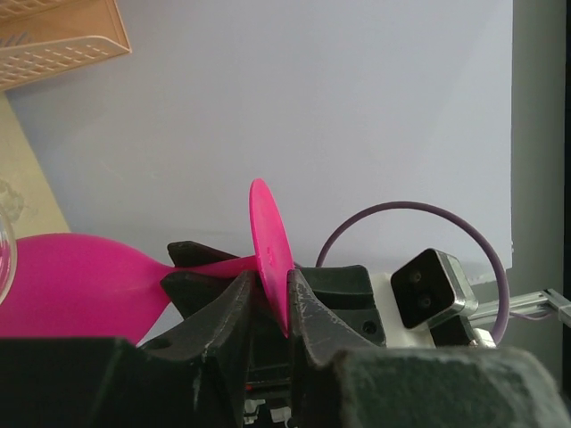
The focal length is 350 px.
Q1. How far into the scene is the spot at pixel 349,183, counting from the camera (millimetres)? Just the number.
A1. 740

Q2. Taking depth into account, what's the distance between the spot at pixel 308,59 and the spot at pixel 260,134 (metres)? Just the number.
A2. 0.166

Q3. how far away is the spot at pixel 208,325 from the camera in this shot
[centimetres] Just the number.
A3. 8.5

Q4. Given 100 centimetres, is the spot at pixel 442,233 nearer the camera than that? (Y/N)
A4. Y.

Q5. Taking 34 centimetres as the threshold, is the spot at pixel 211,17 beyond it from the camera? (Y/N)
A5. Y.

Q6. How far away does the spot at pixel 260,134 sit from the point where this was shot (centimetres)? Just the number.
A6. 68.8

